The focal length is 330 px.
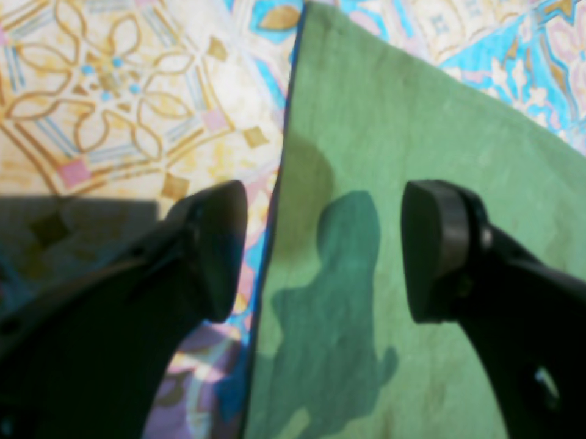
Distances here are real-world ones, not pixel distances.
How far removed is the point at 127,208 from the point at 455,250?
9.7cm

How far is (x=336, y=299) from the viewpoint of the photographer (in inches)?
5.20

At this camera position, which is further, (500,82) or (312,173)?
(500,82)

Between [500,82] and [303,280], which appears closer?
[303,280]

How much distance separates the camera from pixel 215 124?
0.120m

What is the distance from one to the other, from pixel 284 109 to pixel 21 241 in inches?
3.60

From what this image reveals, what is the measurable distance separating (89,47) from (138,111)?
23mm

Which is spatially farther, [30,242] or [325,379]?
[325,379]

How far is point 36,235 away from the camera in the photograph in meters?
0.103

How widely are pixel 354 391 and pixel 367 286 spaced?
0.141 ft

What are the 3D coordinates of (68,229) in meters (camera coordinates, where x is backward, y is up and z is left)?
(-0.105, -0.003, 0.065)

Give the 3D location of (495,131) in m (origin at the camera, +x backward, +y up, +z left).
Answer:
(-0.168, 0.048, -0.111)

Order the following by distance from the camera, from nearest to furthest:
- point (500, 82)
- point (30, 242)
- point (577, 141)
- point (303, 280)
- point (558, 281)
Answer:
point (558, 281)
point (30, 242)
point (303, 280)
point (500, 82)
point (577, 141)

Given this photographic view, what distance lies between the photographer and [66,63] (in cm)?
10.7

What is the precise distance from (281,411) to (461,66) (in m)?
0.180

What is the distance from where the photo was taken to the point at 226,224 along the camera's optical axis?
0.093m

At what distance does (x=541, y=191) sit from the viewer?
180 millimetres

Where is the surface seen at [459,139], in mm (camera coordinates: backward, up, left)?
(-159, 41, -84)

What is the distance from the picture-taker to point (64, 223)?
4.13 inches

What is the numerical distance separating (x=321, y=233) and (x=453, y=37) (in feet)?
0.411

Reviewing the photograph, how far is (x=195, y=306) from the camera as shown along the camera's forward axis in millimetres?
89

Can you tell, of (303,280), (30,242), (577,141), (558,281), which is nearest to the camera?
(558,281)

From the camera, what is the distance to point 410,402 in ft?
0.463
